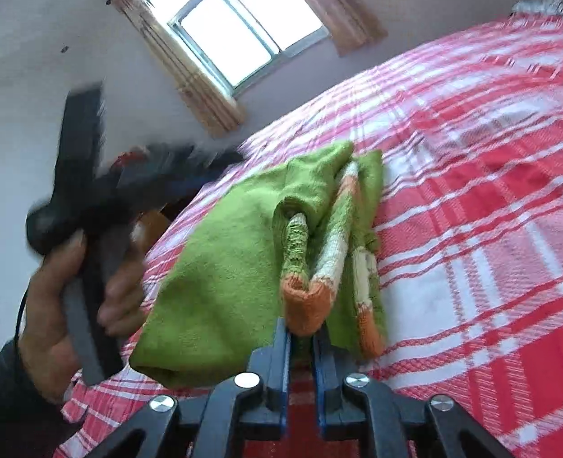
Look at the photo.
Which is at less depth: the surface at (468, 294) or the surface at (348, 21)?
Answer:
the surface at (468, 294)
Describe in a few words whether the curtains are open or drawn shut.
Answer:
Open, at the window's sides
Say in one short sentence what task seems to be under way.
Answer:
Someone is using a hand-held gripper to fold a green garment on a bed.
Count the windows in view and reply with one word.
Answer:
One
